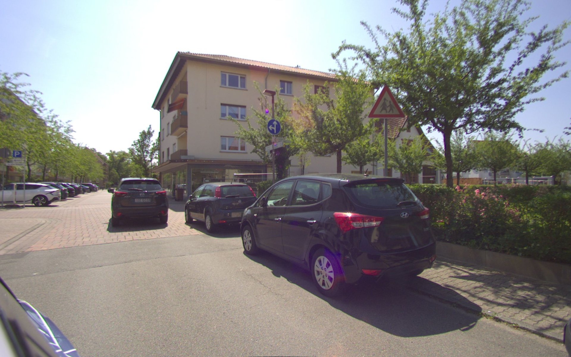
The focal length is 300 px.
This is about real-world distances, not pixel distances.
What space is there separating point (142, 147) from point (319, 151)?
3538cm

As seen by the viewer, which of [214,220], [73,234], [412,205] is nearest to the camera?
[412,205]

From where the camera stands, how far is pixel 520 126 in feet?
17.1

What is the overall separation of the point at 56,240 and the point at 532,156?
98.9 feet

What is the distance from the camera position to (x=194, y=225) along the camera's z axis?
11142 mm

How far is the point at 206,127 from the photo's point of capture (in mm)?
25721

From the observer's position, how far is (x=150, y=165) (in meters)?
40.0

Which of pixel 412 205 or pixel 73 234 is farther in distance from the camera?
pixel 73 234

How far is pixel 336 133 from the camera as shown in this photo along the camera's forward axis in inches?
401

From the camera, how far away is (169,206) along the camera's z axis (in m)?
10.2

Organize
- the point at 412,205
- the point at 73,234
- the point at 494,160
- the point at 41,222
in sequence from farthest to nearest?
the point at 494,160 > the point at 41,222 > the point at 73,234 > the point at 412,205

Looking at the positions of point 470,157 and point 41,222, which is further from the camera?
point 470,157

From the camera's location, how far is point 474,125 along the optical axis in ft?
19.6

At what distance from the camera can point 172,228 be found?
34.1ft

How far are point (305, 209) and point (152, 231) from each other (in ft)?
23.7

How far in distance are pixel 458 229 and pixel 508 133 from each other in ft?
6.86

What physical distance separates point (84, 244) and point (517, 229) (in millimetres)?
9342

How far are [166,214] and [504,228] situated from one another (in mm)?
9270

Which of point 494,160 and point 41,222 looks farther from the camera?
point 494,160

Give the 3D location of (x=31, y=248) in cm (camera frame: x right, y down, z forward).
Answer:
(-622, 172, 740)

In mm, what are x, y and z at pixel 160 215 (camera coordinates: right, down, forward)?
(-4058, 1252, 9951)

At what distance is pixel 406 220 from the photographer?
3783 mm

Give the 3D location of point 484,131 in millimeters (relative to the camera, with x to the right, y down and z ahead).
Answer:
(4152, -918, 6050)
